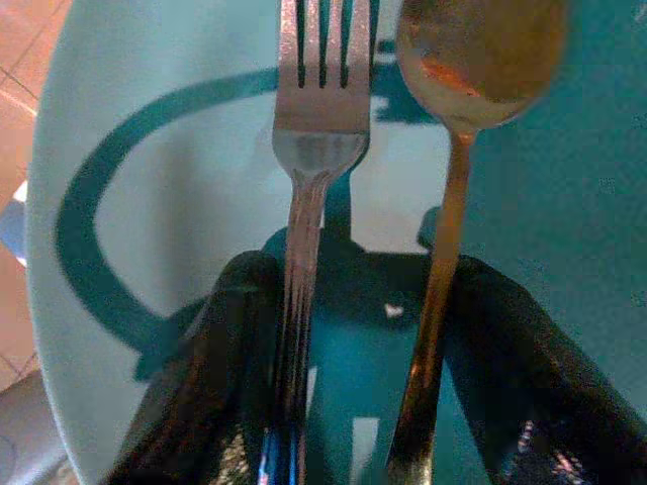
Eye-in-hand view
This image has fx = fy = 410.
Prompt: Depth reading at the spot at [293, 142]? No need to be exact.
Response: 109 mm

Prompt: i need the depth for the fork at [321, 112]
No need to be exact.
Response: 110 mm

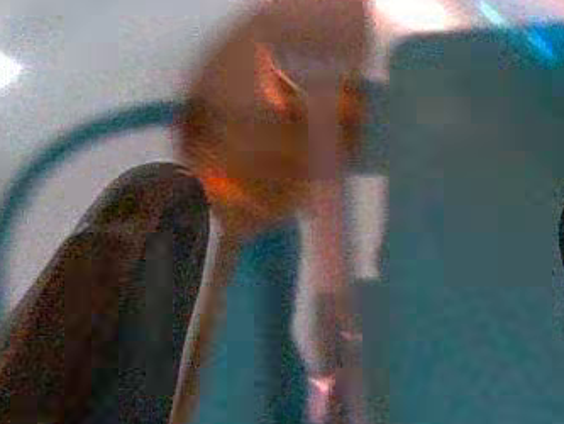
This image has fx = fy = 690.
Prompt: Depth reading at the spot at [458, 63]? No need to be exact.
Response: 148 mm

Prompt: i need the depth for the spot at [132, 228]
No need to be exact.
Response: 82 mm

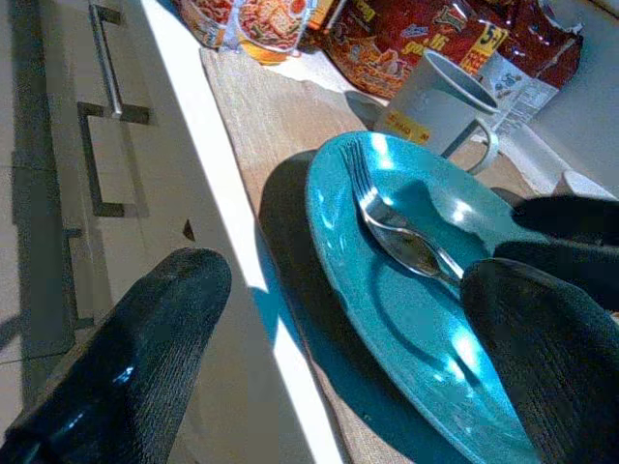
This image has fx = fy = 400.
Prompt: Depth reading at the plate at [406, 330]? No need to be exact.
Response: 205 mm

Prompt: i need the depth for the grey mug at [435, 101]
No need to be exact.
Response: 312 mm

